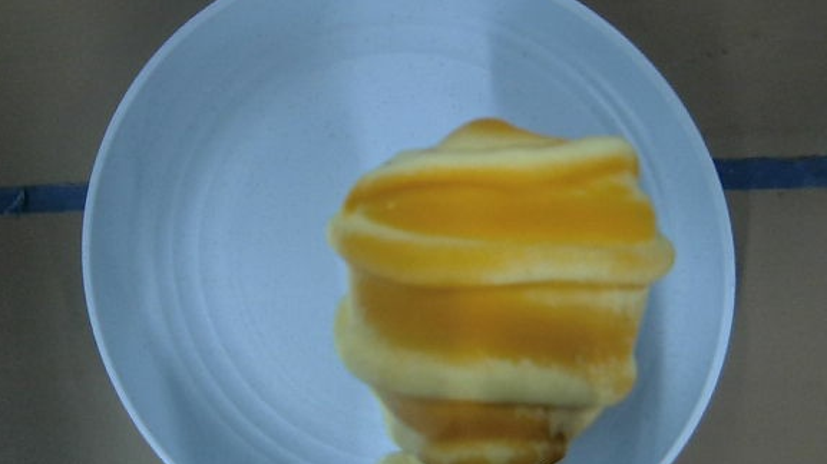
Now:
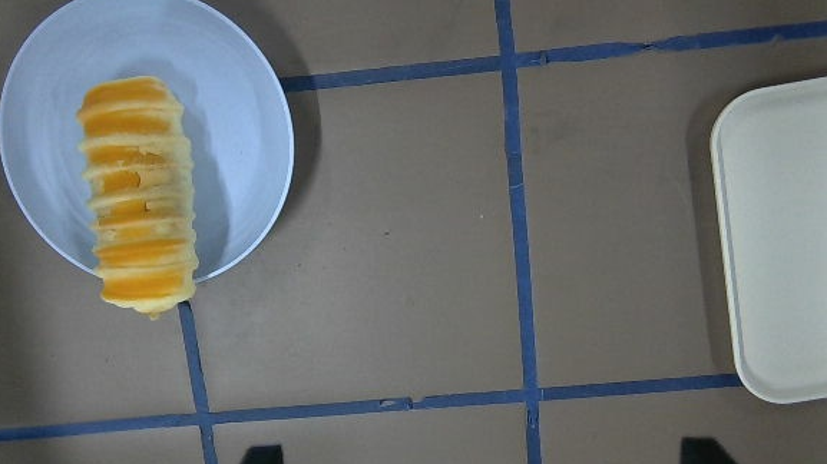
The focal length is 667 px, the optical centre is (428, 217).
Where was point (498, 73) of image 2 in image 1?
out of view
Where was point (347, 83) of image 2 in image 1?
[822, 182]
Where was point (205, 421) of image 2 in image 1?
out of view
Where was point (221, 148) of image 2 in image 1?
hidden
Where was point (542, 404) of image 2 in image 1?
out of view
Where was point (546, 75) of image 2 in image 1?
out of view
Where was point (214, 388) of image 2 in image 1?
out of view
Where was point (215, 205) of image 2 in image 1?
hidden
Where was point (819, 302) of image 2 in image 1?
out of view
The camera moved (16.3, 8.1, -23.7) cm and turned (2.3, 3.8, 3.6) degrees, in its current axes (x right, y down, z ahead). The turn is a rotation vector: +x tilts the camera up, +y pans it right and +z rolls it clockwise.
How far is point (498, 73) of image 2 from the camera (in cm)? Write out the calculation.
Same point in image 1: out of view, so can't triangulate
Depth by eye ≈ 44.7 cm
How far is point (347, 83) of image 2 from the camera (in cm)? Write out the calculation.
Same point in image 1: (822, 182)
Lens distortion: small
Corrected for the turn = (822, 182) rotated by (-2.3, -3.8, -3.6) degrees = (762, 187)
Parallax in x = 762 - 347 = 415 px
Pixels from centre = 762 - 428 = 334 px
Depth = (focal length · move right - pixels from centre · move ahead) / parallax = (667 · 16.3 - 334 · (-23.7)) / 415 = (10872.1 - (-7915.8)) / 415 = 18787.9 / 415 = 45.3 cm
